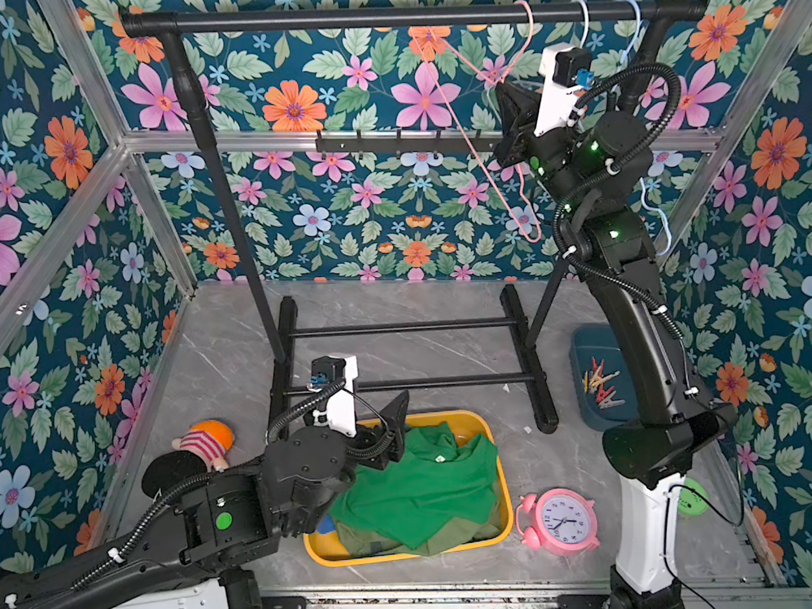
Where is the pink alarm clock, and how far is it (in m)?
(548, 521), 0.831 m
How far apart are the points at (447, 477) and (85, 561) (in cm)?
51.2
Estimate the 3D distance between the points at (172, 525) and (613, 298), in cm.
51.5
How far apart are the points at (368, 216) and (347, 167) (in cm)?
13.4
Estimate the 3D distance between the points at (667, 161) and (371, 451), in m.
0.925
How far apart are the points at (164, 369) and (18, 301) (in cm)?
47.3
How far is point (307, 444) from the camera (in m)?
0.445
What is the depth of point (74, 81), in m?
0.842
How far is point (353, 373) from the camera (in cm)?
53.8
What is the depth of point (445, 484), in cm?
78.2
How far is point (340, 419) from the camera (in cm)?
53.4
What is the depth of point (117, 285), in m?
0.974
